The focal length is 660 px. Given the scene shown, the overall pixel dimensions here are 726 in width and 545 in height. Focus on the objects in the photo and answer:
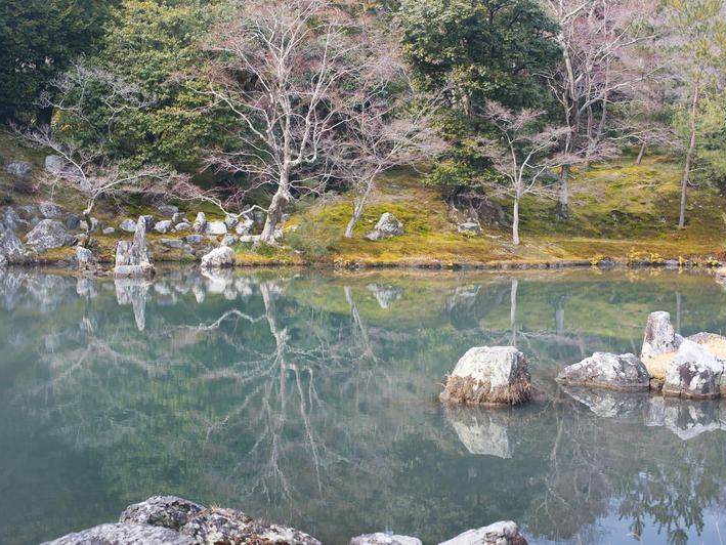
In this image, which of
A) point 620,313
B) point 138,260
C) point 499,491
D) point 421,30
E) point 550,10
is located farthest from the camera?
point 550,10

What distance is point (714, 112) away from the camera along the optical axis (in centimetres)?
3714

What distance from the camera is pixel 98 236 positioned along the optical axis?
30434mm

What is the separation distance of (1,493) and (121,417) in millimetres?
2796

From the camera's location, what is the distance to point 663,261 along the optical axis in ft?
110

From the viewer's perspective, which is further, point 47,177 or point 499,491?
point 47,177

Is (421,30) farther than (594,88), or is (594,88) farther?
(594,88)

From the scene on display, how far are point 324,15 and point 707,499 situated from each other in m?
32.7

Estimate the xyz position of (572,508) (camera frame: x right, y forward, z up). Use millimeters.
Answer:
(2212, 6997, -2487)

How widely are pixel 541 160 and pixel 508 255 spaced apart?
21.3ft

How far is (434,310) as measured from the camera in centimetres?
1928

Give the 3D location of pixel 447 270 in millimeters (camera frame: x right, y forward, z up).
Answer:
(3835, 29943, 69)

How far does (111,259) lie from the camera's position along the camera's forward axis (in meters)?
28.6

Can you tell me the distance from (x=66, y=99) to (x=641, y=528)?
33284 mm

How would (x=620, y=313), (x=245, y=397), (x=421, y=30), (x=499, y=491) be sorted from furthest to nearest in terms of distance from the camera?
(x=421, y=30), (x=620, y=313), (x=245, y=397), (x=499, y=491)

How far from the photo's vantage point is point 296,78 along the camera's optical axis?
32.4 m

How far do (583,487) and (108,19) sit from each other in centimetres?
3718

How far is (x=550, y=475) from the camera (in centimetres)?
784

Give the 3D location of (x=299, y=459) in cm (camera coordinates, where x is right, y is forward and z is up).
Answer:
(-78, 816, -230)

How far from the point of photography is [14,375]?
11919mm

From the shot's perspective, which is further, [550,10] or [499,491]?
[550,10]

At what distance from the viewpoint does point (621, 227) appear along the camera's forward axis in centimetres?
3871

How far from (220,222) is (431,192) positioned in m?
13.2
